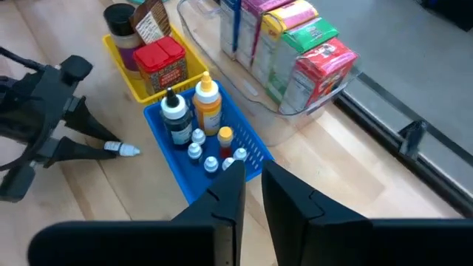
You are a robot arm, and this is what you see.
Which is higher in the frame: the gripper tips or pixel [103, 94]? Pixel [103, 94] is higher in the frame.
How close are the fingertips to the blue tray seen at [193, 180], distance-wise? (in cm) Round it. 24 cm, roughly.
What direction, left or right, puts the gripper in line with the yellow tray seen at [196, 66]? Left, as far as I can tell.
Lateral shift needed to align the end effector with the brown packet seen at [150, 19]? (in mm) Just about 133 mm to the left.
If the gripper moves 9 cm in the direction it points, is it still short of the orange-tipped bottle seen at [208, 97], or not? yes
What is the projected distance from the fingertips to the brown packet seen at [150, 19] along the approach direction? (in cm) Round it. The brown packet seen at [150, 19] is 28 cm ahead.
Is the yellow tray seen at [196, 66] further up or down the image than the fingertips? The yellow tray seen at [196, 66] is further up in the image.
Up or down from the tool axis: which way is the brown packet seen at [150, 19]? To aim directly at the brown packet seen at [150, 19], the end effector must shift, in its own frame, up.
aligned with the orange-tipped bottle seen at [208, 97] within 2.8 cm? no
